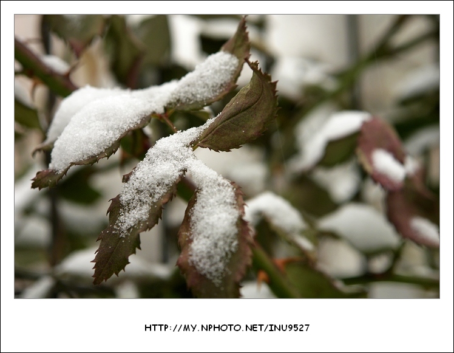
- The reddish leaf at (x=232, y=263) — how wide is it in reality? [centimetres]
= 2
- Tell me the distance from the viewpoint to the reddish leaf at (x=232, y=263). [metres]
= 0.19
